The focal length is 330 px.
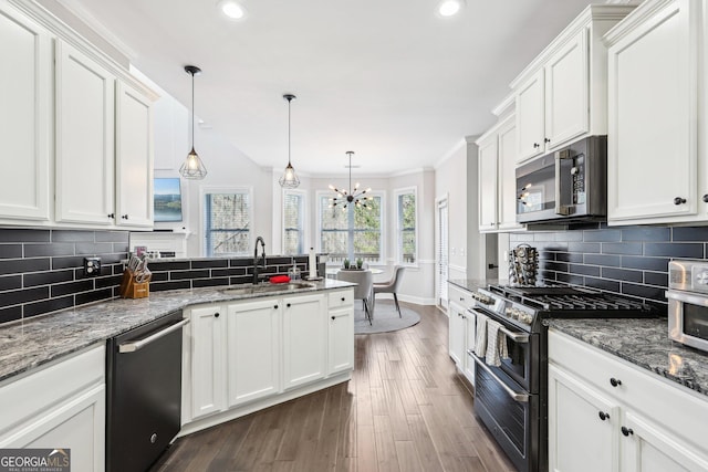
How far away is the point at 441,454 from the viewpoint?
6.72ft

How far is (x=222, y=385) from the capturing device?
2.33m

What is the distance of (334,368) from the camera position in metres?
2.96

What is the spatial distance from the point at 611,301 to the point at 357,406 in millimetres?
1903

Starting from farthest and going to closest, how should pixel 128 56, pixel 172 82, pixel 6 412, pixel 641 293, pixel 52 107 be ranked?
1. pixel 172 82
2. pixel 128 56
3. pixel 641 293
4. pixel 52 107
5. pixel 6 412

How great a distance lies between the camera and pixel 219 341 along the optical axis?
2.31 metres

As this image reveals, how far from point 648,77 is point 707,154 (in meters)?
0.46

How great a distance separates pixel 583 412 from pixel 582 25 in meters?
1.95

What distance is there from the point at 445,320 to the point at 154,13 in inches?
203

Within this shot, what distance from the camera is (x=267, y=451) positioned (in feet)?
6.80

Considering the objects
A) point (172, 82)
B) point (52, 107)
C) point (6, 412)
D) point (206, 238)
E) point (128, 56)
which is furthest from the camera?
point (206, 238)

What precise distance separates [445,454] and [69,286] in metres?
2.53

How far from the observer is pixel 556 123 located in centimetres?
204

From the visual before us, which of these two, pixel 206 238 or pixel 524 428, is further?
pixel 206 238

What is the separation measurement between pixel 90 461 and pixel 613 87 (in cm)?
297

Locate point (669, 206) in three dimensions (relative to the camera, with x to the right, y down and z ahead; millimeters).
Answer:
(1306, -124, 1370)

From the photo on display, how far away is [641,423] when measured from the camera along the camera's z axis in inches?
45.4

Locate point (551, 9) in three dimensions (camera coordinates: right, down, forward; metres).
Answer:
(1.25, -1.44, 2.10)

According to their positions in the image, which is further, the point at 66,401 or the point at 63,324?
the point at 63,324

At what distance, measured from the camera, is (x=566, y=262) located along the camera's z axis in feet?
8.34

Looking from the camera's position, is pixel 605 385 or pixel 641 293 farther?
pixel 641 293

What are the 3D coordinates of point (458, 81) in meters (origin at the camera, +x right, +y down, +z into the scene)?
(0.97, -1.43, 3.07)

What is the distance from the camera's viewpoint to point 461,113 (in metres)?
3.88
